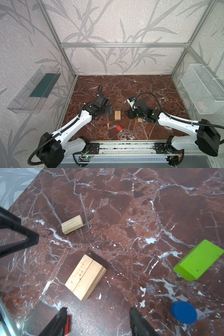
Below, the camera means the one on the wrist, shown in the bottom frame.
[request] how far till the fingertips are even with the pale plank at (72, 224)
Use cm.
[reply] approx. 23.0cm
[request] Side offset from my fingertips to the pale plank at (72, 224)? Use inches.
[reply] left 2.7in
